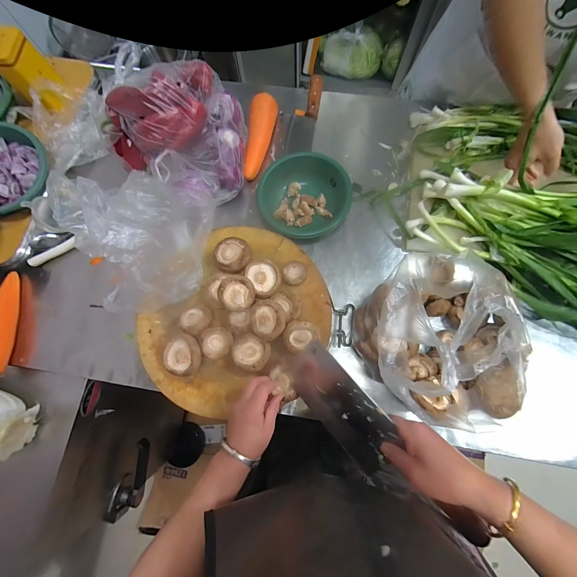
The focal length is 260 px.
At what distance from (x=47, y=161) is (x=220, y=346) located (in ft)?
2.02

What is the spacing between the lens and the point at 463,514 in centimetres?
30.0

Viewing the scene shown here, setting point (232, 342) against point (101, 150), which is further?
point (101, 150)

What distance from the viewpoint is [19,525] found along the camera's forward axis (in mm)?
663

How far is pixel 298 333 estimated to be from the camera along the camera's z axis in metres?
0.46

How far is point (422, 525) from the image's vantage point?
237mm

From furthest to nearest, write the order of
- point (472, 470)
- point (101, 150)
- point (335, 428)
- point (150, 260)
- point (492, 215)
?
point (101, 150) > point (492, 215) > point (150, 260) > point (335, 428) > point (472, 470)

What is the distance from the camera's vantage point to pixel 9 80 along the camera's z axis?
58.8cm

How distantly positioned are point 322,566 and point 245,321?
0.33m

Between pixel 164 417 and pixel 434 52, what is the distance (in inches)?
55.22

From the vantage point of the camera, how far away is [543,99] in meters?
0.44

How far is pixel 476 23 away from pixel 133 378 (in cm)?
101.0

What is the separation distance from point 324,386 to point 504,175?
0.51 metres

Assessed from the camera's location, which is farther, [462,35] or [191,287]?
[462,35]

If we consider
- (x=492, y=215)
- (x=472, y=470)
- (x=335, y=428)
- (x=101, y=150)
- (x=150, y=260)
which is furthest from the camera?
(x=101, y=150)

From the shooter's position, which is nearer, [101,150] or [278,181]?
[278,181]

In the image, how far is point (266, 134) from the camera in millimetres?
634

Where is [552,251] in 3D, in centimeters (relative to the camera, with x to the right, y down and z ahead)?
(52.8, -7.3, 52.2)

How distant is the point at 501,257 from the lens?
53.4 cm

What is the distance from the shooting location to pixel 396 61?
4.630 ft

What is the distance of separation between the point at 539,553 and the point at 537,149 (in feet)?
1.96

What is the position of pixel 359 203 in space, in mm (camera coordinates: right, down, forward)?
(169, -203, 622)

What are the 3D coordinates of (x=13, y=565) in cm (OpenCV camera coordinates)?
(-69.0, 69.4, 65.5)
